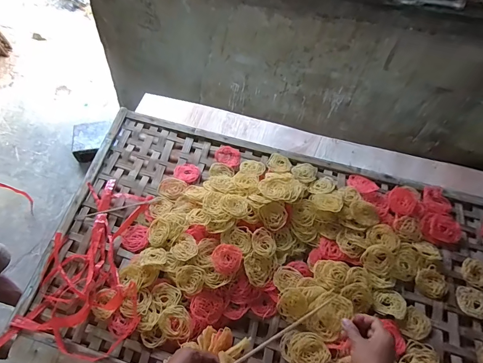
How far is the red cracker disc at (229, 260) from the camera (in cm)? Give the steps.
Edge pixels: (226, 243), (226, 276)
Actual span ≈ 7.0 cm
Span in pixels = 276 - 243 = 33 px
Focal length ≈ 330 px
Distance = focal length · actual span / span in pixels = 330 · 7.0 / 33 = 70.0 cm
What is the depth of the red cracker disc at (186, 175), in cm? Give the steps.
Edge pixels: (175, 167), (199, 178)
Actual span ≈ 6.9 cm
Span in pixels = √((199 - 175)² + (178 - 167)²) = 26 px
Distance = focal length · actual span / span in pixels = 330 · 6.9 / 26 = 87.6 cm
